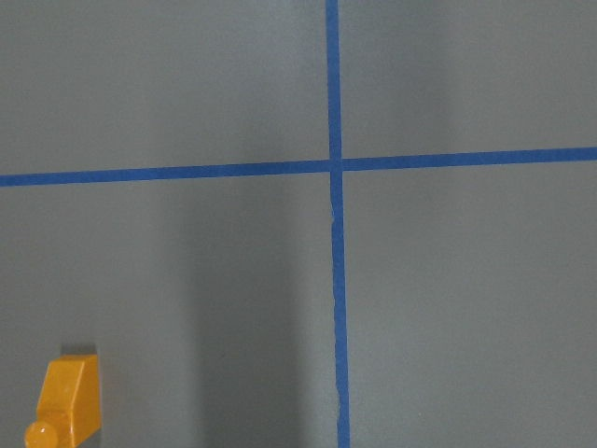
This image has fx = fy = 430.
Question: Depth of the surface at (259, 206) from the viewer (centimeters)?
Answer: 35.4 centimeters.

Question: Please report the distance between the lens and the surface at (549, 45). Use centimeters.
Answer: 32.9 centimeters.

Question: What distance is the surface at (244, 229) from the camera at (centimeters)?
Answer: 35.5 centimeters.

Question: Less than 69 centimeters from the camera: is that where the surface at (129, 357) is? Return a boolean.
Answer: True

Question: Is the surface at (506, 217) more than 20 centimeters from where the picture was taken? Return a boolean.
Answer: True

